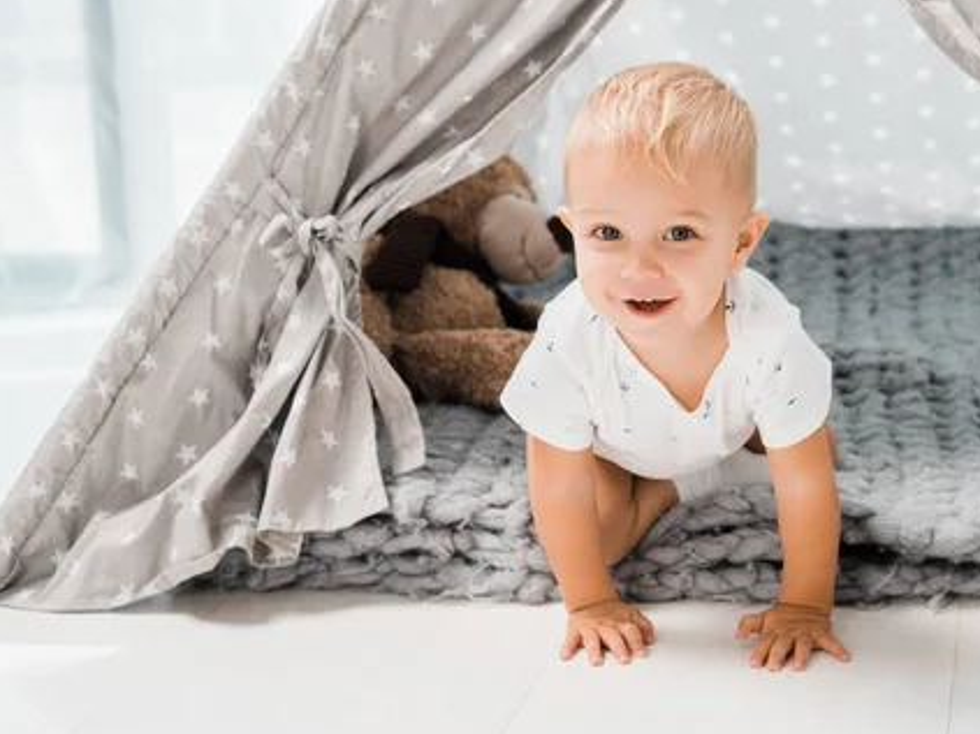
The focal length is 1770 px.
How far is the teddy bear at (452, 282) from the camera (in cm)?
231.6
